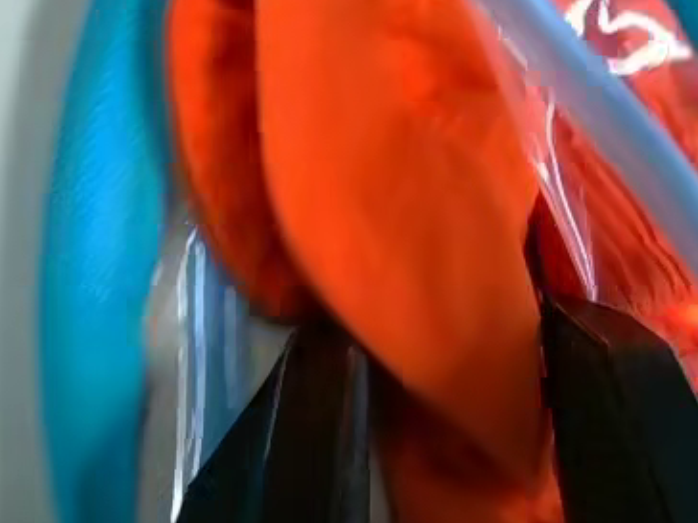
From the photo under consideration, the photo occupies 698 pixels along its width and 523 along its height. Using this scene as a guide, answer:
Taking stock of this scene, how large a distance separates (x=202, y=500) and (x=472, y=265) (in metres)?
0.040

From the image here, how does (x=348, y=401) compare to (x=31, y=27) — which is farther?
(x=31, y=27)

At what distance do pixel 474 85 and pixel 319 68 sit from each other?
20mm

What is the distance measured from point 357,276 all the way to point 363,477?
23 millimetres

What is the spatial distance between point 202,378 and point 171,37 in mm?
39

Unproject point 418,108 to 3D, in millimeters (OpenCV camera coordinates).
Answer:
(9, -19, 91)

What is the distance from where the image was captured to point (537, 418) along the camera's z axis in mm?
86

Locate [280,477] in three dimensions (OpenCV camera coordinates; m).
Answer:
(-0.006, 0.019, 0.067)

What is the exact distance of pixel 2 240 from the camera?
0.092 m

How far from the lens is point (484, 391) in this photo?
0.284ft

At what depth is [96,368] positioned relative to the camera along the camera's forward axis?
84 mm

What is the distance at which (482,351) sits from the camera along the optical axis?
0.087 meters

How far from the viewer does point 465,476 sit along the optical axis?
9.0 cm

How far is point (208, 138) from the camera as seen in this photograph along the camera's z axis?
88mm

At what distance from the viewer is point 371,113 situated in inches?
3.53

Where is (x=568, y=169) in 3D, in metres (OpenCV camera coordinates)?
(0.029, -0.012, 0.099)

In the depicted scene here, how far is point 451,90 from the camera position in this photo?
0.092 meters

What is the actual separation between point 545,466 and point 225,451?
38mm
